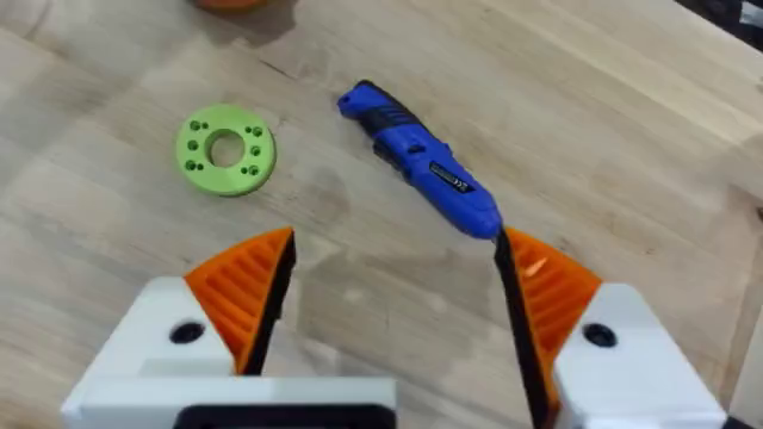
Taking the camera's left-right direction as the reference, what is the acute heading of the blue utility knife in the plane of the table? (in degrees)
43°
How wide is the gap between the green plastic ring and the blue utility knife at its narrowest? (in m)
0.070 meters
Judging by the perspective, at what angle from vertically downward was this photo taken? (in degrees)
10°
